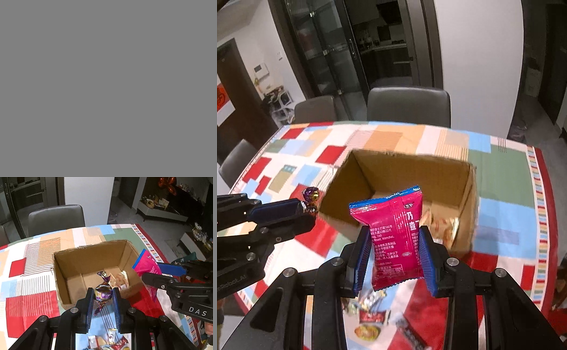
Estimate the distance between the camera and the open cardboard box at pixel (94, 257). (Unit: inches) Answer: 13.1
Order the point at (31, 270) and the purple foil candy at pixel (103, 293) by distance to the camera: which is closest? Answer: purple foil candy at pixel (103, 293)
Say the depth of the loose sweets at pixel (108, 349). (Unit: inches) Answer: 9.5
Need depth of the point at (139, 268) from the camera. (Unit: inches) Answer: 5.8
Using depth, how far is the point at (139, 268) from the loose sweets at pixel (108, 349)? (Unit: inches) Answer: 10.9
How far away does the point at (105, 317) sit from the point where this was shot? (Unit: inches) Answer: 12.5
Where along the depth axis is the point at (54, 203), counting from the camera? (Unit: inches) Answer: 43.4
